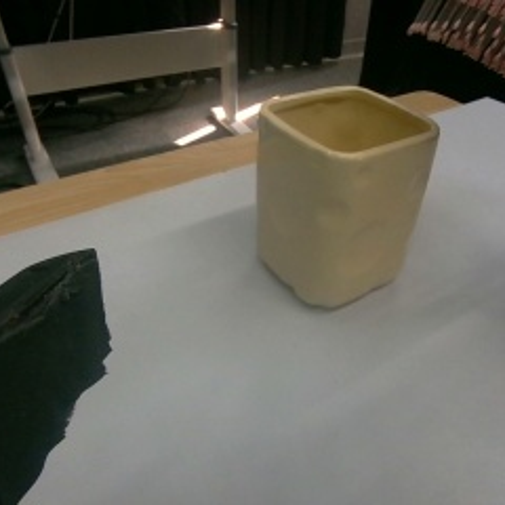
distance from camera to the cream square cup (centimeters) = 23.9
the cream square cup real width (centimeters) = 9.7
